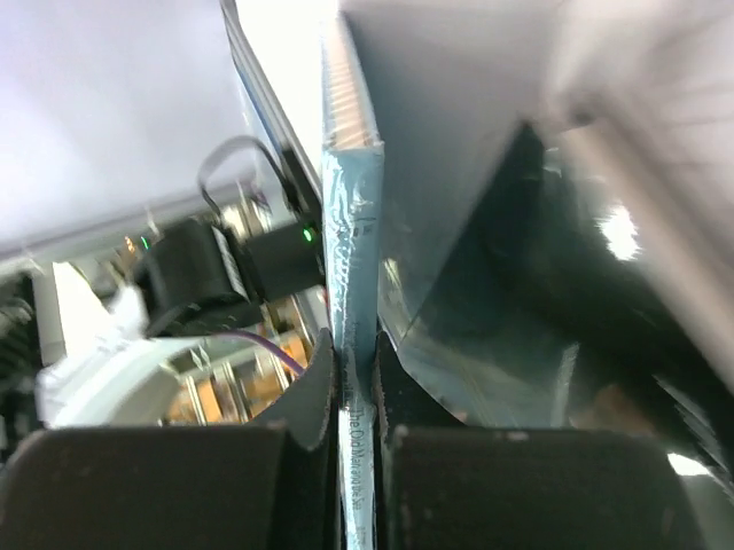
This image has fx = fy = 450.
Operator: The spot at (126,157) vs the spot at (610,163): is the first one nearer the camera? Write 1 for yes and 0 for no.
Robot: 0
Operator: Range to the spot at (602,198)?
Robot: 3.4 inches
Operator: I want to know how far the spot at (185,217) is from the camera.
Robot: 27.7 inches
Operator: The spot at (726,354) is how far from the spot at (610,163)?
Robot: 1.7 inches
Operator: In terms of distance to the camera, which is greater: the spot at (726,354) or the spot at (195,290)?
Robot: the spot at (195,290)
